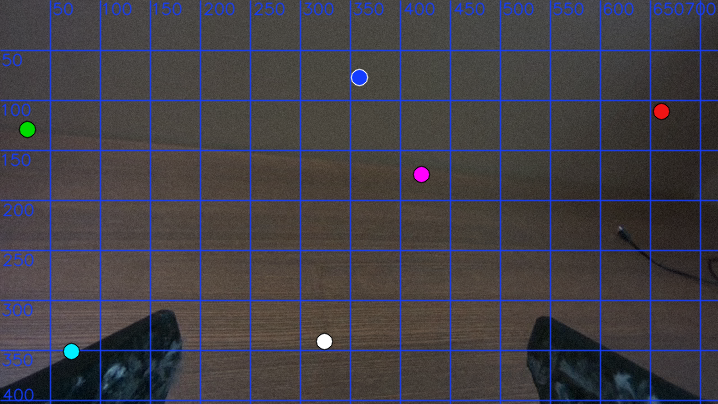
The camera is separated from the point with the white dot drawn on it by 30.4 cm.
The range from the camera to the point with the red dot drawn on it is 74.0 cm.
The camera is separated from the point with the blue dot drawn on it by 58.8 cm.
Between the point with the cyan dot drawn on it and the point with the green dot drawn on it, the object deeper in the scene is the point with the green dot drawn on it.
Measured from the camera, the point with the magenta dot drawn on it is 66.1 cm away.
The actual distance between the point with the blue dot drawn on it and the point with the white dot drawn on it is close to 42.8 cm.
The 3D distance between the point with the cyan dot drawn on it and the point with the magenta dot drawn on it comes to 53.8 cm.
